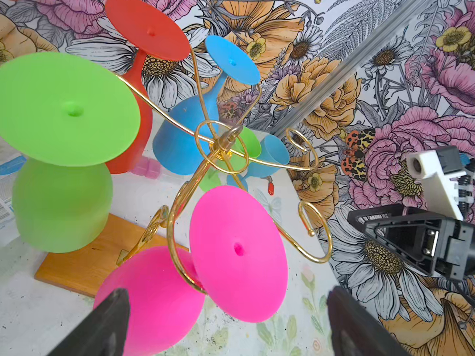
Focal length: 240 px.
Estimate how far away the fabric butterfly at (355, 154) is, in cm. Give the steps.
True size ≈ 14.6 cm
Endpoints: (351, 176), (361, 130)
Apparent size = √((361 − 351)² + (176 − 130)²) = 47 px
Depth = focal length × true size / apparent size = 240 × 14.6 / 47 = 74.6 cm
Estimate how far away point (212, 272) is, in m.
0.128
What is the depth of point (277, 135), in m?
1.018
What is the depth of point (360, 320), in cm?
7.5
